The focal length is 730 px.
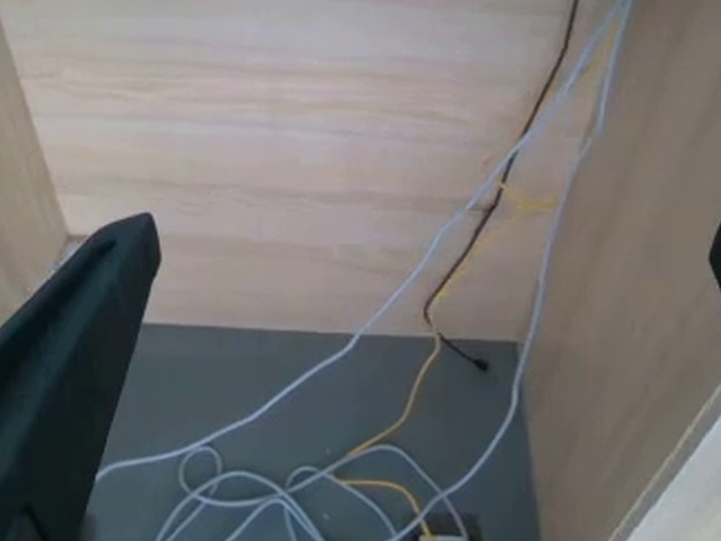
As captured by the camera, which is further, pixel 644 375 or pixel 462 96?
pixel 462 96

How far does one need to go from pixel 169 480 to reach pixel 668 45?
823 millimetres

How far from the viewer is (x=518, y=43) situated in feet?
2.687

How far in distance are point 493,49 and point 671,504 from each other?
1.655ft

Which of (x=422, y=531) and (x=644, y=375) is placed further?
(x=422, y=531)

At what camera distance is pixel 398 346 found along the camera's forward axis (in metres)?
1.168

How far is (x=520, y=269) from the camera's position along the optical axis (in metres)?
1.065

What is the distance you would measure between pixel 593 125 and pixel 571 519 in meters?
0.472

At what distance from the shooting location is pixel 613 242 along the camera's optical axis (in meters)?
0.796

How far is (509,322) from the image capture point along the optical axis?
1150 millimetres

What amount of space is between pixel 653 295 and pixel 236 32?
0.524m

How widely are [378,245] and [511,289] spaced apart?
0.701 feet

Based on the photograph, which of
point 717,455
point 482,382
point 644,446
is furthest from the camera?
point 482,382

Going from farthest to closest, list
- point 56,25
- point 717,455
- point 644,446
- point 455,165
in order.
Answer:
point 455,165 > point 56,25 > point 644,446 > point 717,455

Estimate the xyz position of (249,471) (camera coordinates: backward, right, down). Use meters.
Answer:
(-1.044, -0.153, 0.282)

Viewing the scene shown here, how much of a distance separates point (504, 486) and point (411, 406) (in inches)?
6.89

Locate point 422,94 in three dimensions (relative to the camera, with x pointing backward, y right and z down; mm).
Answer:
(-874, 74, -206)

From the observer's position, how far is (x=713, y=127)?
60.1 cm

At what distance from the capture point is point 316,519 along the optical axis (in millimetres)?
1006

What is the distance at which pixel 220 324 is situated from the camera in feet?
3.909

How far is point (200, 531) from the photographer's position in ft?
3.270

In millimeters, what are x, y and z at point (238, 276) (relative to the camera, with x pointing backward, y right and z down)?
(-1112, -180, 10)
